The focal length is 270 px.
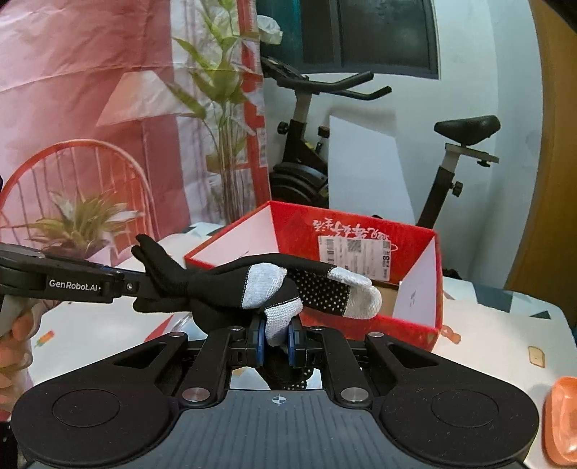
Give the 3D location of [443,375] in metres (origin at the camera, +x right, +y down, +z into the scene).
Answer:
(0.049, 0.036, 0.061)

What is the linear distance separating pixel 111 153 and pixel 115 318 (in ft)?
1.128

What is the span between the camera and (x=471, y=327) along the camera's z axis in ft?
1.136

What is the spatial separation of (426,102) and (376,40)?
17.13 inches

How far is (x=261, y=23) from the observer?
102.9 cm

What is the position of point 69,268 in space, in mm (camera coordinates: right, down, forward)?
(-118, 9, 120)

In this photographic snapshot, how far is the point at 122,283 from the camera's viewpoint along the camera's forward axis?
15.8 centimetres

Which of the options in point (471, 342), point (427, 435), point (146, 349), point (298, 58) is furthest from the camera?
point (298, 58)

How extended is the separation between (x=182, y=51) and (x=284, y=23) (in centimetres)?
104.9

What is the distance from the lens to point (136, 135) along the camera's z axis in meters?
0.516

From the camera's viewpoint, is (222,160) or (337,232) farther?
(222,160)

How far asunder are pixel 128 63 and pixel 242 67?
41.7cm

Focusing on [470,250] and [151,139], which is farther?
[470,250]

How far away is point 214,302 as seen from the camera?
0.527 ft

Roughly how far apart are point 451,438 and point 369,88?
1.274 meters

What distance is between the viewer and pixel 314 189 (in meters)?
1.029

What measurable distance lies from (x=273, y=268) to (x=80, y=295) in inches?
4.61

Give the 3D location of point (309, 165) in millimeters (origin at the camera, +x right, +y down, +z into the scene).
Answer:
(130, -343, 1016)

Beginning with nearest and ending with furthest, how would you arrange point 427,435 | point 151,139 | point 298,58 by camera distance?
point 427,435 < point 151,139 < point 298,58

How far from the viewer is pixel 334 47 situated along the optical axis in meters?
1.064

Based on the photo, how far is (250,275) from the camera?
0.152 m

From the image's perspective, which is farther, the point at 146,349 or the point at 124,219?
the point at 124,219

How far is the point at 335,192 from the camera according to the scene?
3.013 feet
